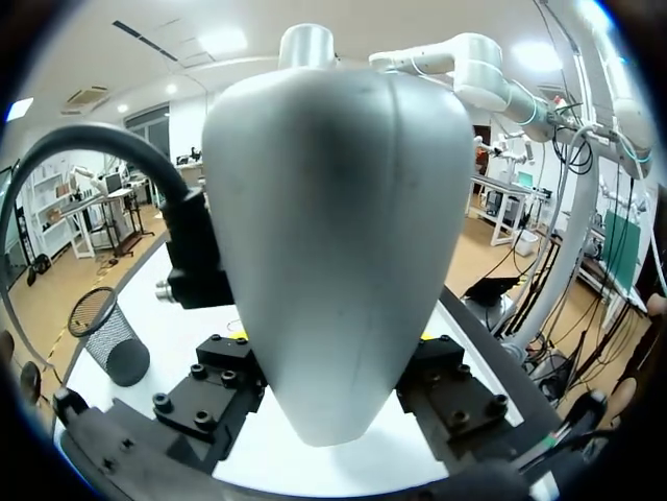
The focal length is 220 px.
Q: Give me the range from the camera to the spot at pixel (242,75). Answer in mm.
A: around 3116 millimetres
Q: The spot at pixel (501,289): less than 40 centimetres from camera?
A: no
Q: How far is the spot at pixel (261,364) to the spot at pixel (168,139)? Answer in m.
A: around 5.970 metres
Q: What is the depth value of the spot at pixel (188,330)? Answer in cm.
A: around 24.3 centimetres
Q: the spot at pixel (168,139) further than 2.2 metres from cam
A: yes
